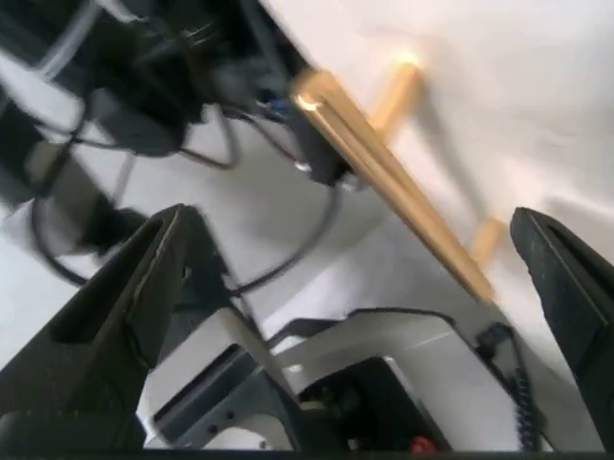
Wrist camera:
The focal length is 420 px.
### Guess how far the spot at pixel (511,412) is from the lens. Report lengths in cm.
64.0

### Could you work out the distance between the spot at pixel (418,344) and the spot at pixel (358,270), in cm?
24.7

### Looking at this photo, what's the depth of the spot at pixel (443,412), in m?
0.699

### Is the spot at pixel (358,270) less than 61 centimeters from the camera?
No

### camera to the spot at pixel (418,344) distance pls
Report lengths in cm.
75.8

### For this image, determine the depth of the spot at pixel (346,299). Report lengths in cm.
95.5

